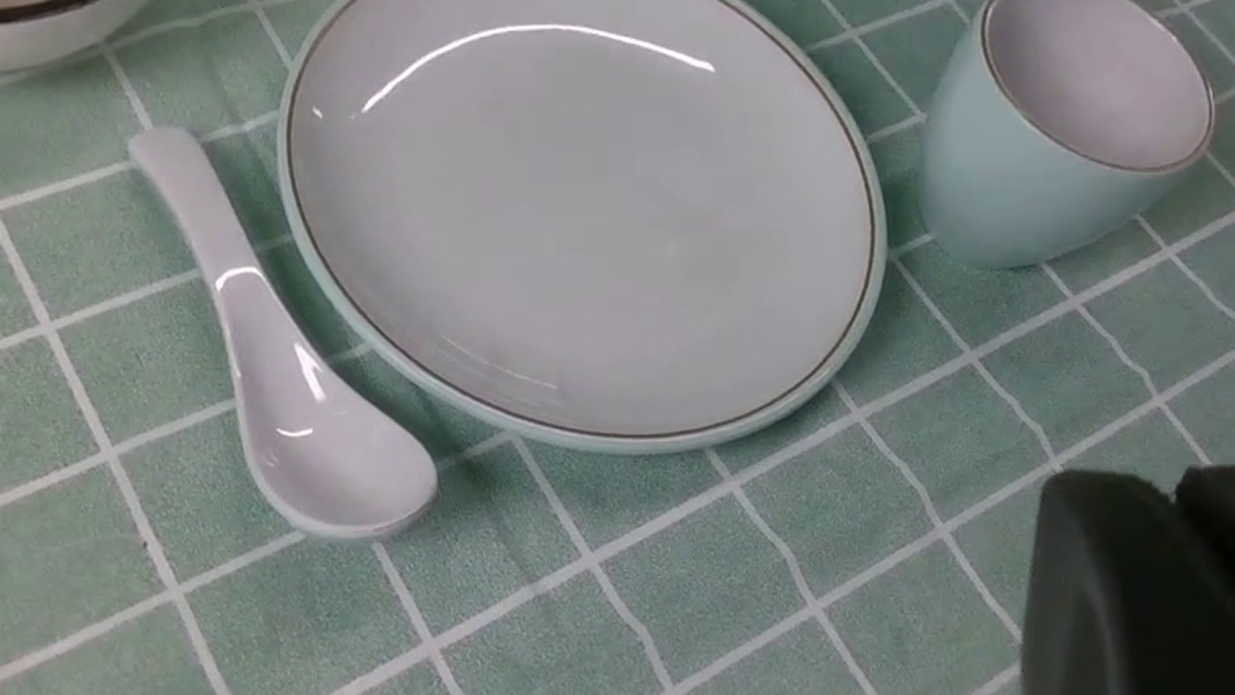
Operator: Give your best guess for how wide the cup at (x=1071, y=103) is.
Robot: 92 mm.
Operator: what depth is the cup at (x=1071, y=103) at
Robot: 465 mm.
